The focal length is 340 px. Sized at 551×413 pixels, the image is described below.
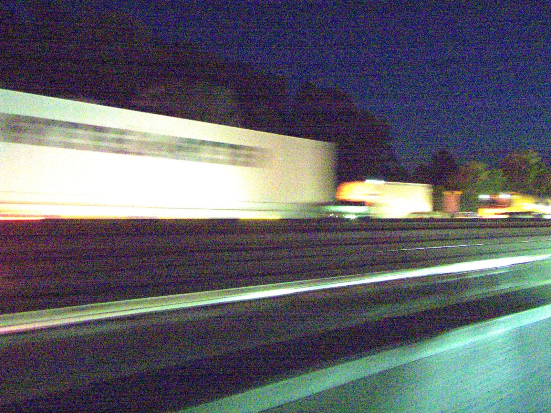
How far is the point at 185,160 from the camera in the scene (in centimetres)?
1097

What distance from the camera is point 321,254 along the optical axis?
4615 mm

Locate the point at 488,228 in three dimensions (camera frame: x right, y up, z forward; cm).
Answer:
(428, -42, 670)

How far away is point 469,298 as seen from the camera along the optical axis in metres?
5.60

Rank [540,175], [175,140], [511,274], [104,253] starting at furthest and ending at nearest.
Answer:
[540,175]
[175,140]
[511,274]
[104,253]

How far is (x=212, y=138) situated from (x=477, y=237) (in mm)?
8213

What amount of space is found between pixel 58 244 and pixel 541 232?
32.4 ft

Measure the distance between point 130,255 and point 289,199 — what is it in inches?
383

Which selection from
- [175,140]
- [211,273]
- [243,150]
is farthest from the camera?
[243,150]

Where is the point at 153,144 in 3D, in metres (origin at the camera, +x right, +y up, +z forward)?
(-3.72, 1.83, 10.41)

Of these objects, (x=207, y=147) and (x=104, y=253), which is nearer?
(x=104, y=253)

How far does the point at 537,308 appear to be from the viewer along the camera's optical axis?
5.17 m

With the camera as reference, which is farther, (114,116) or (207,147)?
(207,147)

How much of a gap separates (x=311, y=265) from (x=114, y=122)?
806cm

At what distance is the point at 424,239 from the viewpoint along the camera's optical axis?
586 centimetres

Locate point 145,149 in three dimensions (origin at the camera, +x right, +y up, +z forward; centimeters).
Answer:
(-393, 166, 1034)

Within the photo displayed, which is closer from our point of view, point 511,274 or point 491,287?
point 491,287

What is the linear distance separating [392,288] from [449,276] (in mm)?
1919

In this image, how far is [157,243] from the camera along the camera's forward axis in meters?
3.52

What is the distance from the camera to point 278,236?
4.26 meters

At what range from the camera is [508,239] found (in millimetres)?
7192

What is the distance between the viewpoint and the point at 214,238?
12.6ft

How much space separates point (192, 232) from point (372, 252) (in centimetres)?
272
